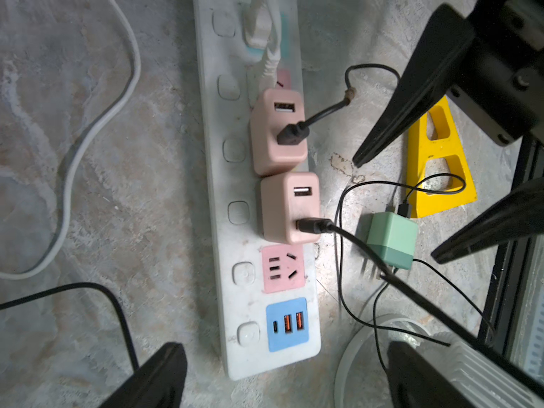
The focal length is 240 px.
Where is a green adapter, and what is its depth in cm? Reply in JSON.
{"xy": [390, 237], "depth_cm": 22.9}
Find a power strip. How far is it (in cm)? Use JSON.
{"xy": [215, 230], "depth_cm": 16.7}
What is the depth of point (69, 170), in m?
0.162
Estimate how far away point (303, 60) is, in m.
0.223
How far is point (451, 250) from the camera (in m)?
0.143
